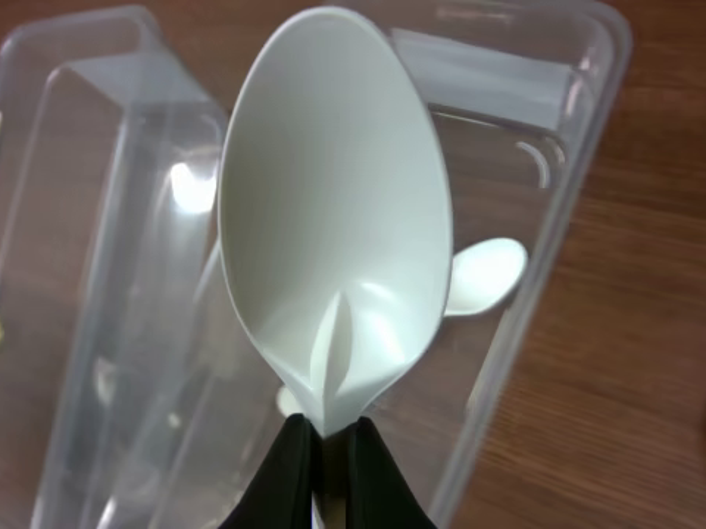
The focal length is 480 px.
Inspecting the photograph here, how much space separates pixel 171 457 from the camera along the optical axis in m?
0.313

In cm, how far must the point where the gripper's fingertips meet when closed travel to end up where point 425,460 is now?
18.9

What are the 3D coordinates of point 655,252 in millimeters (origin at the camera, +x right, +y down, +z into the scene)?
(153, -6, 248)

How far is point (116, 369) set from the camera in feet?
1.119

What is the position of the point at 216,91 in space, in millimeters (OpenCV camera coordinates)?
(-105, -133, 360)

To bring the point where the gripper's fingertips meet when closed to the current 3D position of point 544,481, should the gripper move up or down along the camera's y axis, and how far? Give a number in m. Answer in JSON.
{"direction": "down", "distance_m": 0.074}

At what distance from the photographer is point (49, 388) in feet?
1.174

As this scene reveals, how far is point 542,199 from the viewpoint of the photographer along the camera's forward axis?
270 mm

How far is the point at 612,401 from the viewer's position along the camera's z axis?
0.241 m

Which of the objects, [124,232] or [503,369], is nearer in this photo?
[503,369]

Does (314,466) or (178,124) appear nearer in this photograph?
(314,466)

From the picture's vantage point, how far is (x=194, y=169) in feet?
1.156

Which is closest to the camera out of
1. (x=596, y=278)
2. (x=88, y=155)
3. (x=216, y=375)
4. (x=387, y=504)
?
(x=387, y=504)

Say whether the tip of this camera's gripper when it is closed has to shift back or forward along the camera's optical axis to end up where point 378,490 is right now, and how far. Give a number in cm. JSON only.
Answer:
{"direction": "back", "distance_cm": 3.1}

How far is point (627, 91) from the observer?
267 mm

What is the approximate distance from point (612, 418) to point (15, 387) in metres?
0.421

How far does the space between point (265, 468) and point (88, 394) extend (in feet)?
1.108

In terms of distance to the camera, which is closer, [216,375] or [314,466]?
[314,466]

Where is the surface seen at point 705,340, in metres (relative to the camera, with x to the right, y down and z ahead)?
(0.168, 0.036, 0.234)

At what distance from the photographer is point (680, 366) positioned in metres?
0.235

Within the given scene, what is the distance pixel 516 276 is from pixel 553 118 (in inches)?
3.41

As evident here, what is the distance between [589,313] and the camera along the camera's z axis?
25.2 cm

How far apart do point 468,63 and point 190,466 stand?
292 mm

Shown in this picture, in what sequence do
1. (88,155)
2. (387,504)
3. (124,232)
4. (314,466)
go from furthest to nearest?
(88,155), (124,232), (314,466), (387,504)

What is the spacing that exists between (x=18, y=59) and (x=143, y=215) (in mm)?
129

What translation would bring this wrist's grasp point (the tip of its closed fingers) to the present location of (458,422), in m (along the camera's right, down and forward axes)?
(0.062, 0.051, 0.167)

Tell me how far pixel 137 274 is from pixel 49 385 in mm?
115
